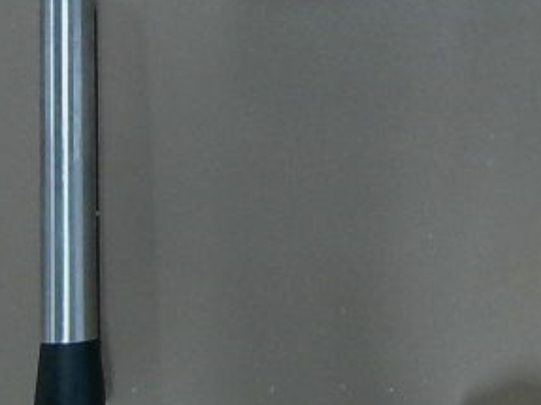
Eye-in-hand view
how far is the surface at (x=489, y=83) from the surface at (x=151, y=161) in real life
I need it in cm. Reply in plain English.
Close to 16cm.
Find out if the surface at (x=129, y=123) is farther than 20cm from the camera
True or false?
true
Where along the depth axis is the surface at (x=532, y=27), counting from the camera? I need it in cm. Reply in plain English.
Looks like 39cm.
